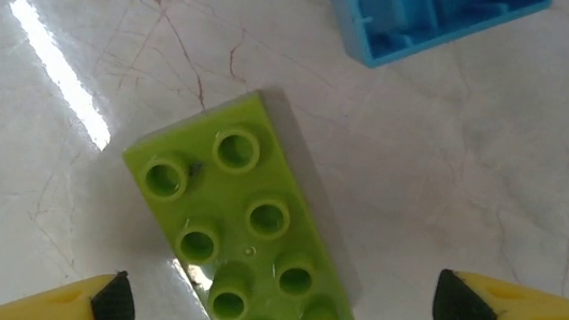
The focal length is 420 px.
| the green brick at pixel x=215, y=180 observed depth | 9 centimetres |
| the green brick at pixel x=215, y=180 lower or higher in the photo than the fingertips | higher |
